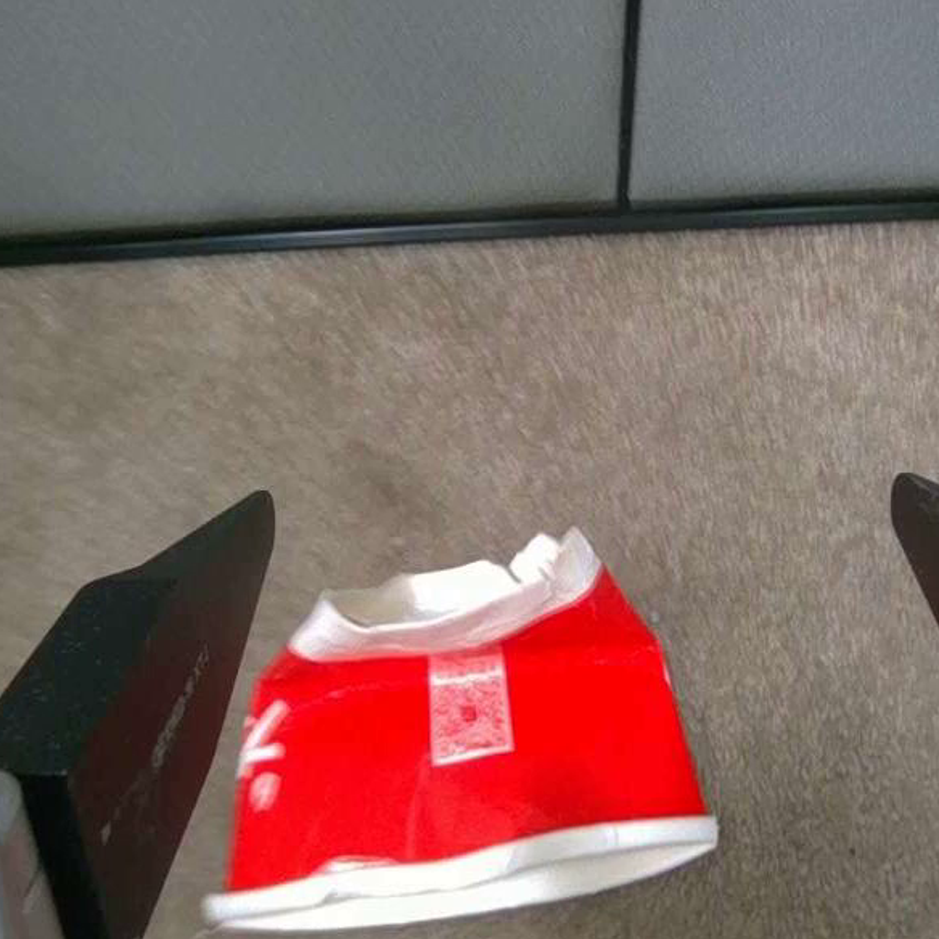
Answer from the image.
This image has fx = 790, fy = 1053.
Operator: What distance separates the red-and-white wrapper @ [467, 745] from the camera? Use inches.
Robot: 10.7 in.
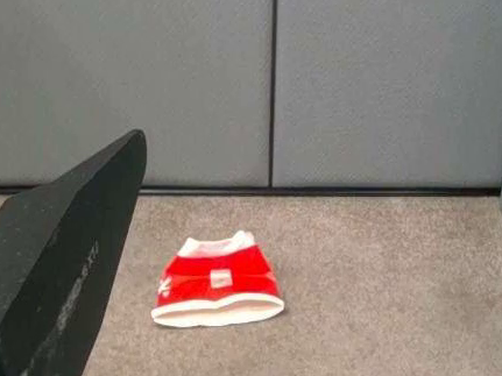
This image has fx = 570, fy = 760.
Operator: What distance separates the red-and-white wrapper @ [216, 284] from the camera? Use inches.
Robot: 30.7 in.
